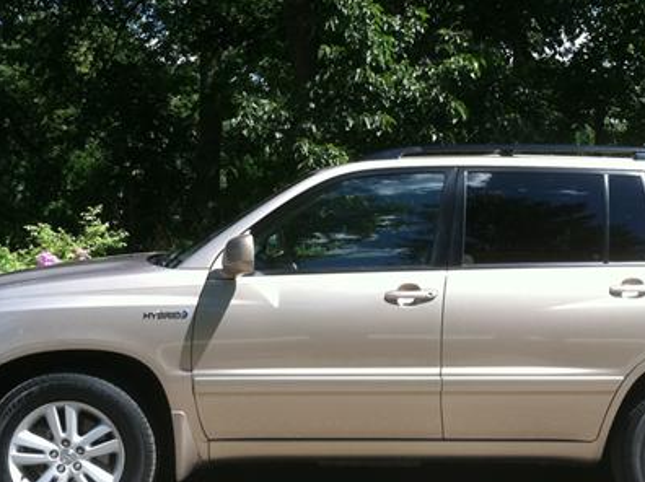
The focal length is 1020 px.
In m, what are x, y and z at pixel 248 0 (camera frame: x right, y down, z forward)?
(-1.03, -3.36, 14.41)

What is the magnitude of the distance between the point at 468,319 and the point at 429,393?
375 mm

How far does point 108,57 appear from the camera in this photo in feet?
56.0

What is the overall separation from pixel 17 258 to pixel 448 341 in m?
5.19

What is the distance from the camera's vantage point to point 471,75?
10266mm

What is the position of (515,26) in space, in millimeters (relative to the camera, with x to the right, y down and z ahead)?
(2433, -2704, 12747)

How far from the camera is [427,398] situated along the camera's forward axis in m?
4.59

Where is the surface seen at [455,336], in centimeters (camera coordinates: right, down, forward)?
(60, 43, 459)

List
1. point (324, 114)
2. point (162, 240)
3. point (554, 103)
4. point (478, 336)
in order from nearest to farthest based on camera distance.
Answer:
point (478, 336), point (324, 114), point (554, 103), point (162, 240)

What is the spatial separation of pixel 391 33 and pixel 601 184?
18.4ft

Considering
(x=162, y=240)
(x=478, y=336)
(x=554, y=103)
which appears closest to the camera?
(x=478, y=336)

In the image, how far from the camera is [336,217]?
191 inches

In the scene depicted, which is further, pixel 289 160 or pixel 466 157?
pixel 289 160

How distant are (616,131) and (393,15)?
7780mm

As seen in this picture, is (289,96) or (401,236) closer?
(401,236)

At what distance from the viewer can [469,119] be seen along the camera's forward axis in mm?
11049

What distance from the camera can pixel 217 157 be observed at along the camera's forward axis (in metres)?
17.9

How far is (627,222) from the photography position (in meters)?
4.77

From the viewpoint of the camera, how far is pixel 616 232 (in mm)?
4751

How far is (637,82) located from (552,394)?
39.4 ft

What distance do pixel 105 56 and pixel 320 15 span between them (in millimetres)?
7308

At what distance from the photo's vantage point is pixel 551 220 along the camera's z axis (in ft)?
15.7

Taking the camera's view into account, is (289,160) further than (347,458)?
Yes
